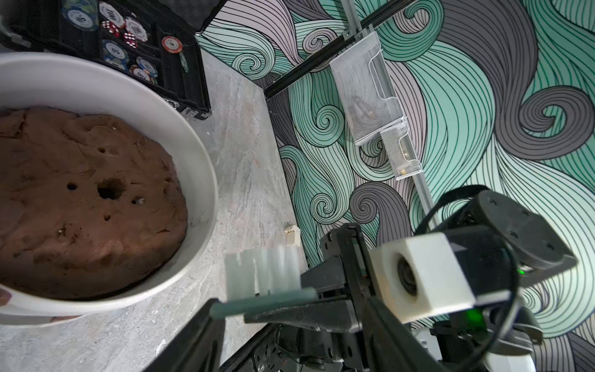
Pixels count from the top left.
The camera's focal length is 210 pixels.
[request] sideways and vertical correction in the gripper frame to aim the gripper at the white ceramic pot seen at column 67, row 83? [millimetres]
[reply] left by 206 millimetres, then up by 83 millimetres
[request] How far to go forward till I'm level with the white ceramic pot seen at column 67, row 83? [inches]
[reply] 5.8 inches
